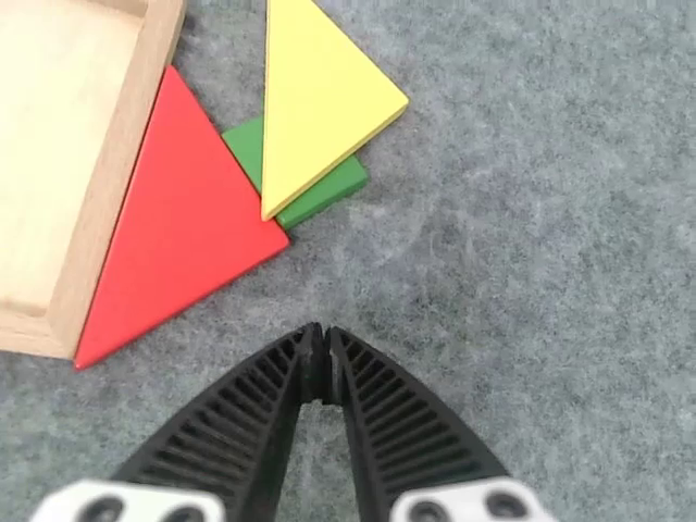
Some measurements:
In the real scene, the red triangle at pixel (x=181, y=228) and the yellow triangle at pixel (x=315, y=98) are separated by 2.5 inches, point to point.
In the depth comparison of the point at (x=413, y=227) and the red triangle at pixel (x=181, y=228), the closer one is the red triangle at pixel (x=181, y=228).
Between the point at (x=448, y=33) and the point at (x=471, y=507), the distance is 7.4 inches.
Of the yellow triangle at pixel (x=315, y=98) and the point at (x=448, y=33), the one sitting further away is the point at (x=448, y=33).
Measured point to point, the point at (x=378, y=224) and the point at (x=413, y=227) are 0.5 inches apart.
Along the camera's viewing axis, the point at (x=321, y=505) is 5.8 inches out.
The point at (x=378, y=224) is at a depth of 6.8 inches.
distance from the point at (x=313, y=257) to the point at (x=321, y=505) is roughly 3.0 inches
